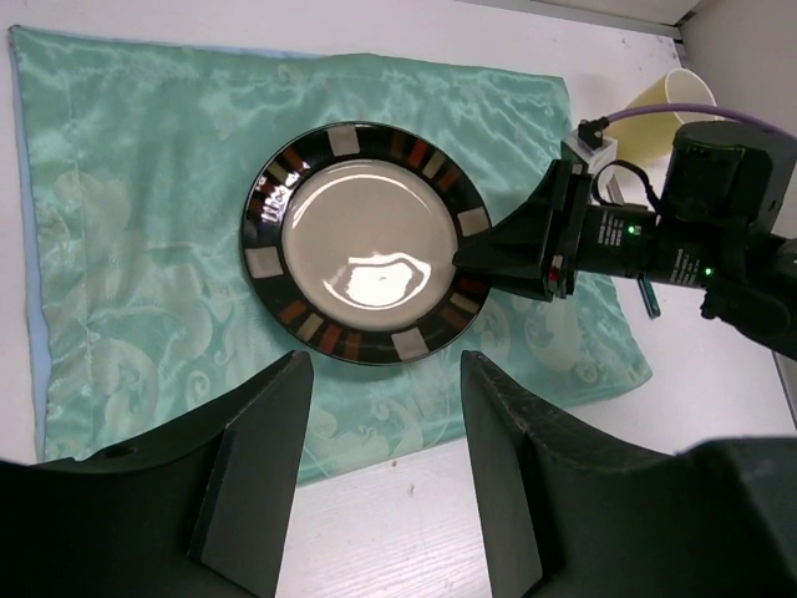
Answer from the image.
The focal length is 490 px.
**Question:** Is the cloth near (151, 137) at a distance of less than 50 centimetres from the tips of the gripper fingers? (Y/N)
**Answer:** Y

**Question:** What's the distance from my viewpoint to the plate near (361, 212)?
**Answer:** Around 44.6 centimetres

**Question:** Please say if the plate is on the left or right of the tool.
**Answer:** Left

